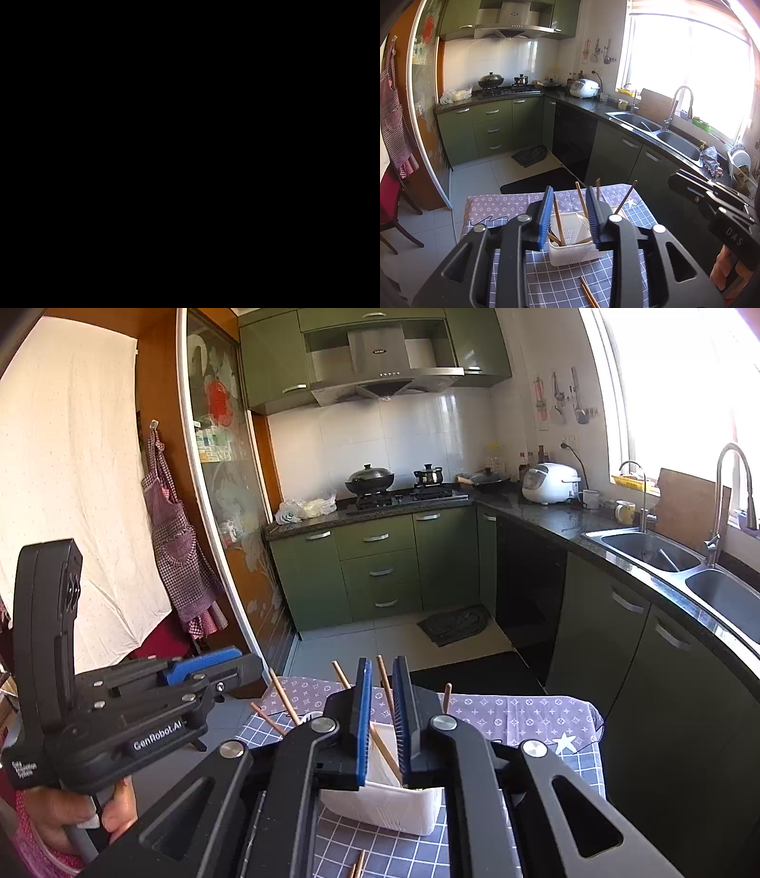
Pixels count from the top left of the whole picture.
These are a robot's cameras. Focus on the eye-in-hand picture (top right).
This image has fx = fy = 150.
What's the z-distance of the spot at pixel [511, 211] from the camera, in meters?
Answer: About 0.390m.
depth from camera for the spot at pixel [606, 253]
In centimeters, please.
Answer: Estimated at 27.7cm.
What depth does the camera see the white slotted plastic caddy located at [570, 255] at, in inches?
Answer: Close to 8.5in.
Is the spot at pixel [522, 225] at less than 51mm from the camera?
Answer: no
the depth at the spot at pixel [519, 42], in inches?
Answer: Approximately 58.7in.
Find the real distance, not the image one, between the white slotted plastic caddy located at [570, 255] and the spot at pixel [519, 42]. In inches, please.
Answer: 89.5in or so.
